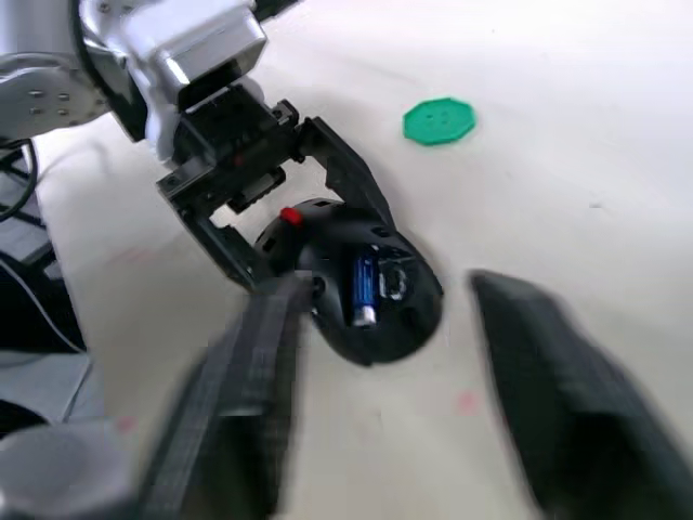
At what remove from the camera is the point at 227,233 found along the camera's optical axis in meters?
0.19

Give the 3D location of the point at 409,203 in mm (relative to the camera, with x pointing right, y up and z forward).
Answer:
(36, 29, 238)

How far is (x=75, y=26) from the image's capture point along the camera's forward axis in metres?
0.18

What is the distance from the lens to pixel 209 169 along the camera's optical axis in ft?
0.63

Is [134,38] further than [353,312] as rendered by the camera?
No

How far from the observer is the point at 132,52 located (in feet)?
0.46

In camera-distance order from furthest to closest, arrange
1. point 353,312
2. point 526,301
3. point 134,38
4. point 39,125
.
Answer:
point 39,125 > point 353,312 > point 134,38 > point 526,301

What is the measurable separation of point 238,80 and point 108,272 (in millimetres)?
154

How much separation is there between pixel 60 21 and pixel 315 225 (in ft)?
0.46

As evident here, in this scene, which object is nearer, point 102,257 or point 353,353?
point 353,353

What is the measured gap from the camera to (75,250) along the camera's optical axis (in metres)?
0.30

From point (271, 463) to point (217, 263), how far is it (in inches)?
5.43

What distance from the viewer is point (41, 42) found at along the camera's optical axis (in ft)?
0.60

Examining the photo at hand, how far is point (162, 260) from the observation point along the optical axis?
0.870 ft

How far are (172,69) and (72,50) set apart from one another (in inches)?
3.60

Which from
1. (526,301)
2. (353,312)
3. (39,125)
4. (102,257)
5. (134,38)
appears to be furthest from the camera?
(102,257)

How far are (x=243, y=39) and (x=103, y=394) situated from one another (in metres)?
0.18

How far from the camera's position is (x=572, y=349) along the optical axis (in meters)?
0.07

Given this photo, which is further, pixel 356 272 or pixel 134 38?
pixel 356 272

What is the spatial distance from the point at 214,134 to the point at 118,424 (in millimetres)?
145

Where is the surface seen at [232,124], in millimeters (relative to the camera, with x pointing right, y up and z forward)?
(-52, 60, 194)

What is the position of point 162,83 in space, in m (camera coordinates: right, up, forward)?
(-0.062, 0.059, 0.145)

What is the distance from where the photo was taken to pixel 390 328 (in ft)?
0.58
